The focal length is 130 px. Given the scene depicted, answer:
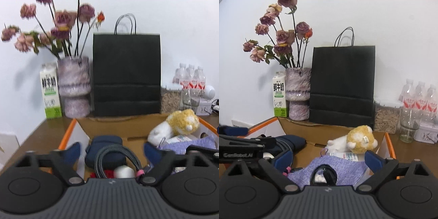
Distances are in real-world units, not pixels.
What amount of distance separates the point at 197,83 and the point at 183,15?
38.4 centimetres

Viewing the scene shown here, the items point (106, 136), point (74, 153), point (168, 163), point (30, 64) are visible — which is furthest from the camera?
point (30, 64)

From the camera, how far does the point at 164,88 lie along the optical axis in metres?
0.459

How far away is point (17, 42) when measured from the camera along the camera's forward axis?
0.927ft

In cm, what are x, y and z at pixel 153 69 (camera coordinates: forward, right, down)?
(43.2, 16.1, -15.0)

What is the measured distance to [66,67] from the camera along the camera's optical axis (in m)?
0.421

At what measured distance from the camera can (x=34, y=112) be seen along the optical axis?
0.609m

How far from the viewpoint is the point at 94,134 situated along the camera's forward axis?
0.329 m

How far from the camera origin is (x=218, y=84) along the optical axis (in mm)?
561

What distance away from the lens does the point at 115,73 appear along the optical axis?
447 mm

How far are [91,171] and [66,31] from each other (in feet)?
1.272

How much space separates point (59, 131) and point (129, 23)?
0.543 m

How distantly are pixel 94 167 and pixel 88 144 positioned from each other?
0.148 metres

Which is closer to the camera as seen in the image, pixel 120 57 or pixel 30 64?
pixel 120 57

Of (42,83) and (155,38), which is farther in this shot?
(42,83)

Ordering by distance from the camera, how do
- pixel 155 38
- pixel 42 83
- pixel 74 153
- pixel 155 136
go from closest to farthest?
pixel 74 153
pixel 155 136
pixel 155 38
pixel 42 83

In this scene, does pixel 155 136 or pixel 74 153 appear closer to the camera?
pixel 74 153

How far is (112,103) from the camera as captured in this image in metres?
0.477

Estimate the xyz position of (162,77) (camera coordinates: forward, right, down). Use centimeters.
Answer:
(56.1, 25.6, -15.7)

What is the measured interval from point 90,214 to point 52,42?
508 mm

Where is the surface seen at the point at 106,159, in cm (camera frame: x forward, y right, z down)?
(19.0, -0.5, 8.0)

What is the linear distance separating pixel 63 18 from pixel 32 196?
0.409m

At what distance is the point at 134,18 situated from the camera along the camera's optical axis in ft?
1.525
